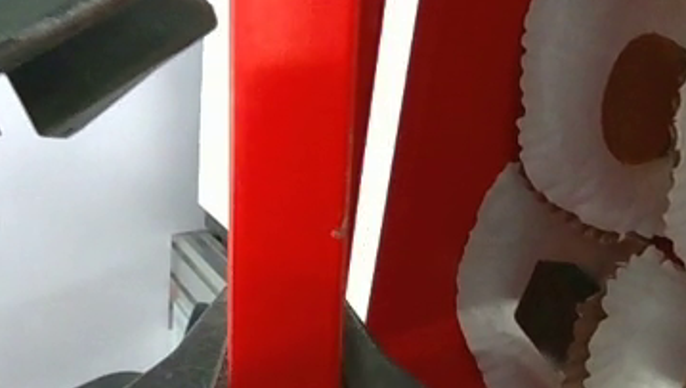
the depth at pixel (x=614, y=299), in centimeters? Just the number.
28.1
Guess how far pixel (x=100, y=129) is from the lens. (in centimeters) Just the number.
67.6
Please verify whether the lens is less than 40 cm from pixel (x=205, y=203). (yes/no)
no
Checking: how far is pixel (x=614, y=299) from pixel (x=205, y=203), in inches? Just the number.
17.6
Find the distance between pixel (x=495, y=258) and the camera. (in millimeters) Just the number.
327
